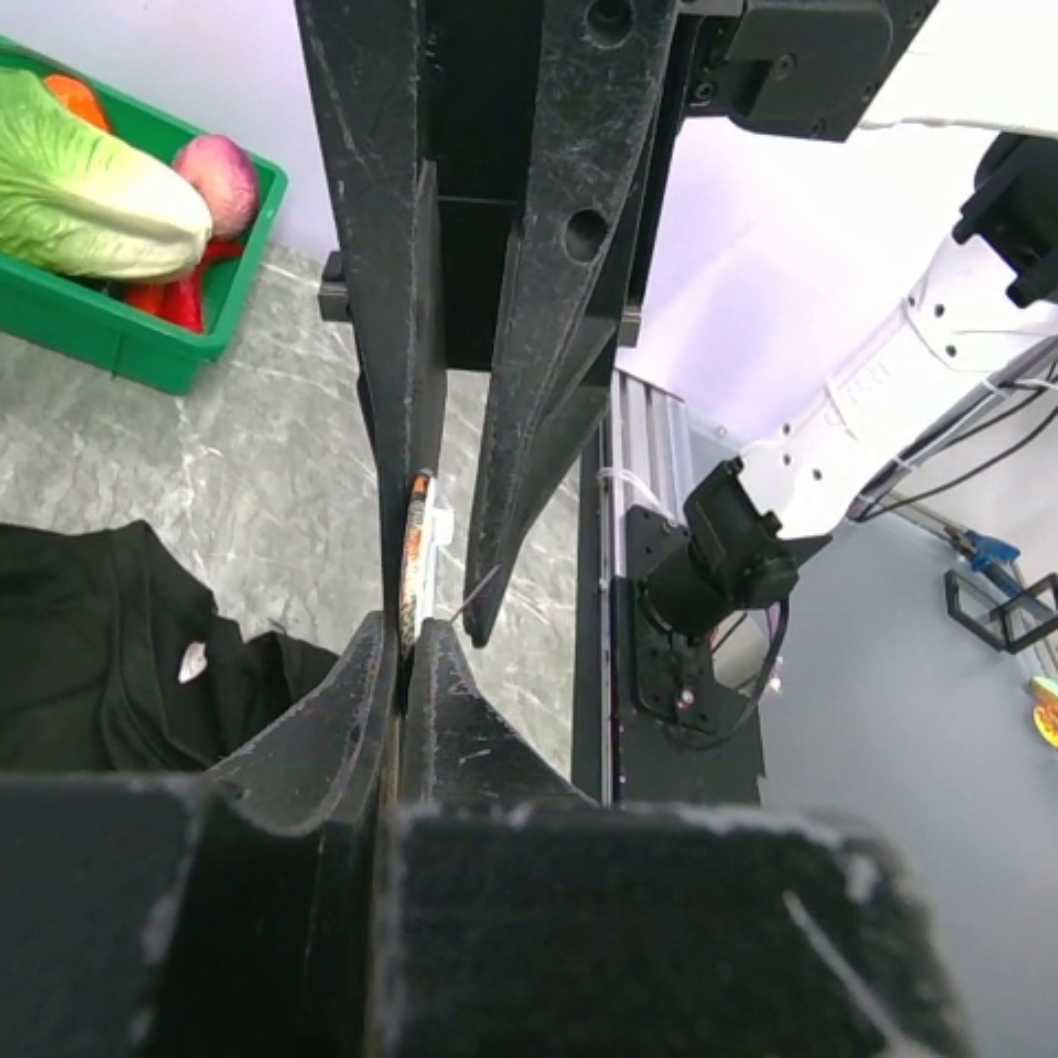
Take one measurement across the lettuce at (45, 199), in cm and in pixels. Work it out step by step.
Actual size ≈ 9.2 cm
Endpoints: (23, 261), (77, 116)
Size in the image = √((77 - 23)² + (261 - 116)²) = 155 px
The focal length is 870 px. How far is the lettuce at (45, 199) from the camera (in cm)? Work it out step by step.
Distance from the camera = focal length · actual size / size in the image = 870 · 9.2 / 155 = 51.6 cm
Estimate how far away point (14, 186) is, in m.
0.50
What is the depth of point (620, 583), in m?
0.66
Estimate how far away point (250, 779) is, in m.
0.08
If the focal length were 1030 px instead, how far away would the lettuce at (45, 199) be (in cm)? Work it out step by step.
Distance from the camera = focal length · actual size / size in the image = 1030 · 9.2 / 155 = 61.1 cm
